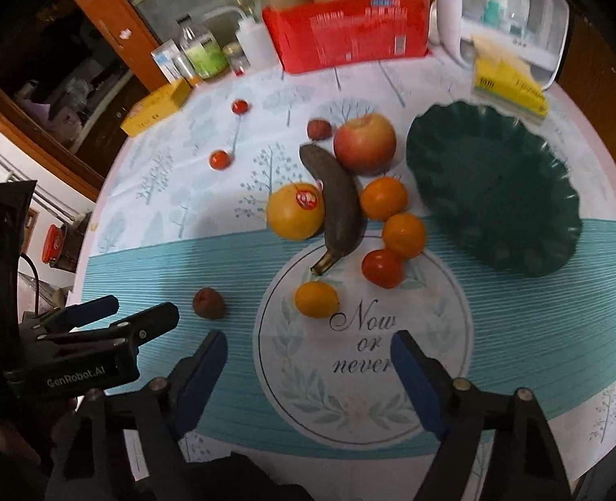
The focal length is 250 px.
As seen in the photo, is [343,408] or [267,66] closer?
[343,408]

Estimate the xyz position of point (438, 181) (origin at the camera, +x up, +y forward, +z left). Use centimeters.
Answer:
(7.4, 22.7, -13.5)

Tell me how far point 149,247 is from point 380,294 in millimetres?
310

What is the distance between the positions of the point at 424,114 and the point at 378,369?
0.950ft

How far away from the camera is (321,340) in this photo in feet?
0.689

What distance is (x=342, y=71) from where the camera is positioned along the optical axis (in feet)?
1.171

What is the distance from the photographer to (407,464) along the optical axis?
14.7 cm

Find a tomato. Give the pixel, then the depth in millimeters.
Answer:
(383, 267), 194 millimeters

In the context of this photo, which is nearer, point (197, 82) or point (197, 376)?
point (197, 376)

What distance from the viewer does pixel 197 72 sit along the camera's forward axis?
0.435 meters

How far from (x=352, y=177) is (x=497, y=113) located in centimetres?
24.3

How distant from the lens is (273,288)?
0.238m

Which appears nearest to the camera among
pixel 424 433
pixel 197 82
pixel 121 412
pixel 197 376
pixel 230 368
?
pixel 121 412

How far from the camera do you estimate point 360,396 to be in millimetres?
184

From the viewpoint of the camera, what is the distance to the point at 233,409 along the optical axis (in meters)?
0.202

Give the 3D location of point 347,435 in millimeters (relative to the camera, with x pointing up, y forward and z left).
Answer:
(-162, 172, -35)

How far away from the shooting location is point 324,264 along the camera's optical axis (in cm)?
22.5

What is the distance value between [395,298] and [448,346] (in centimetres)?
6.7
